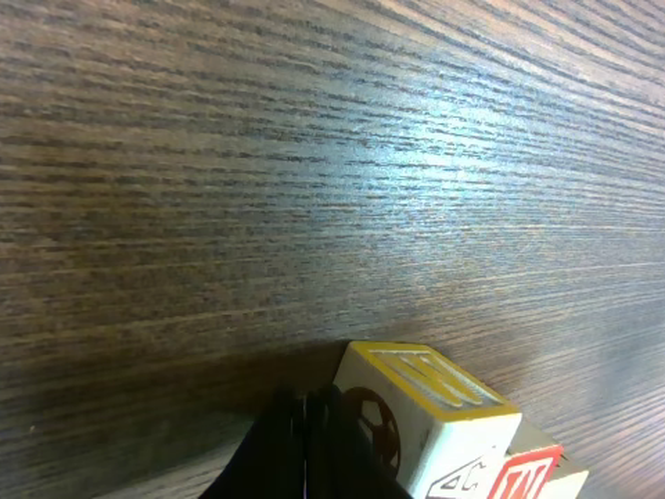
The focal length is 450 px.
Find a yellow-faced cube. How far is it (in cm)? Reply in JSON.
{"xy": [437, 422], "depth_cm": 8.1}
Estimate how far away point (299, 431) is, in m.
0.08
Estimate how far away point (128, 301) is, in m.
0.07
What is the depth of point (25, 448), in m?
0.07
